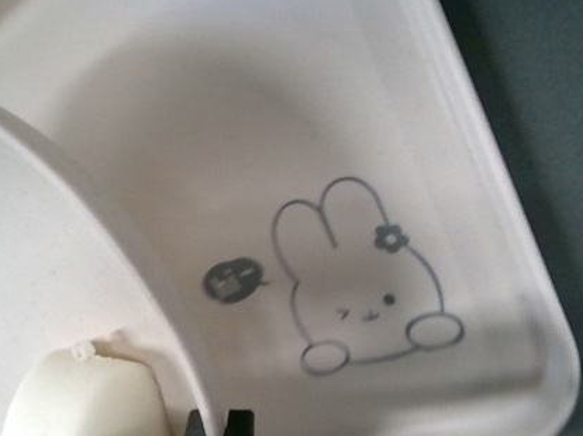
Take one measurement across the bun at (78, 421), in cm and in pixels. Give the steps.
True size ≈ 5.5 cm
Edges: (5, 422), (167, 420)
Size in the image = √((167 - 5)² + (422 - 420)²) = 162 px
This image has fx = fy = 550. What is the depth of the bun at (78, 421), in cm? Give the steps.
Distance = focal length · true size / size in the image = 550 · 5.5 / 162 = 18.7 cm
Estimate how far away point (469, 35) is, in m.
0.145
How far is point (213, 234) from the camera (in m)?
0.196
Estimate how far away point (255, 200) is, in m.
0.184
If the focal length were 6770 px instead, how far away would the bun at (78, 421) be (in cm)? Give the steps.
Distance = focal length · true size / size in the image = 6770 · 5.5 / 162 = 229.8 cm
